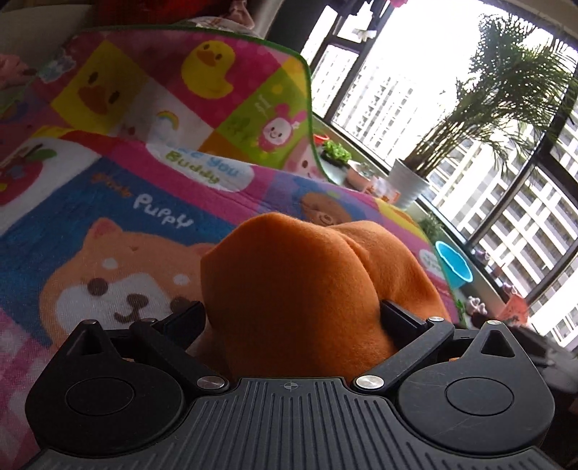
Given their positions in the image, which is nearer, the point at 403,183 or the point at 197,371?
the point at 197,371

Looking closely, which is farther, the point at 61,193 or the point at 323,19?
the point at 323,19

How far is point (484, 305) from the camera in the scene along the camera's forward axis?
147.9 centimetres

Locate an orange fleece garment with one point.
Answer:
[307, 286]

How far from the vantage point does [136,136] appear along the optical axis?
0.45 m

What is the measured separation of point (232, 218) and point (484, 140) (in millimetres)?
1893

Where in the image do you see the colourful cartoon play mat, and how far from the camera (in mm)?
[119,217], 206 mm

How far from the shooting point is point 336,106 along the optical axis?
2655mm

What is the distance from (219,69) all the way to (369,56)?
8.412 ft

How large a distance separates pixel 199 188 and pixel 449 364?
28.1 cm

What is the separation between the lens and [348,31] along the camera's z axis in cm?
231.2

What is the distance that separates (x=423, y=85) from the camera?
190.2 centimetres

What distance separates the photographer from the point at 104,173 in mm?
229

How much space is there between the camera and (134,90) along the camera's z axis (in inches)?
16.44

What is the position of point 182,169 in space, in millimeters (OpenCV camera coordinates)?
(-124, -81, 290)

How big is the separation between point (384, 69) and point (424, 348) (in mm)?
2835

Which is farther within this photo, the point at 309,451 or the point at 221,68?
the point at 221,68

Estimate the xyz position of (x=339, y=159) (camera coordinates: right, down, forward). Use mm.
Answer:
(442, -693, 2277)

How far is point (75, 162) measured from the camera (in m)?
0.21
